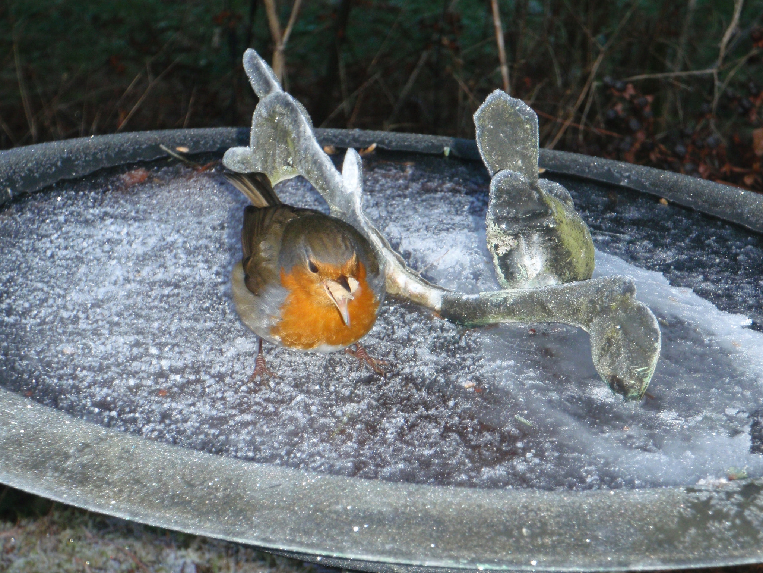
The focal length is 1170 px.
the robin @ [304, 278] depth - 60 cm
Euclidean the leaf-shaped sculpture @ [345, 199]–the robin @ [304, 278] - 10 cm
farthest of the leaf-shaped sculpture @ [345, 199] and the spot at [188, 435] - the leaf-shaped sculpture @ [345, 199]
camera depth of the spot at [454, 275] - 71 cm
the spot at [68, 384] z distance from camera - 59 cm
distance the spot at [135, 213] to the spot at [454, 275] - 21 cm
